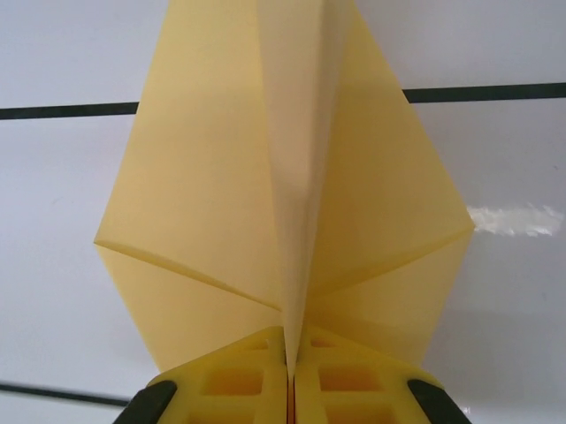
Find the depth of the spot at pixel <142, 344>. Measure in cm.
11.7 cm.
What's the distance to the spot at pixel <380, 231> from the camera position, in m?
0.098 m.
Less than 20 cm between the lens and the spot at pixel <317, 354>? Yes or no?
Yes.
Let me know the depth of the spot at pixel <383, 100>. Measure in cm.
9.7 cm.
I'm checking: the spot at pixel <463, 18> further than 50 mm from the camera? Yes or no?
Yes.
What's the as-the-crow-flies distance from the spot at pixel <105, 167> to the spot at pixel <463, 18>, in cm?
11.7 cm.
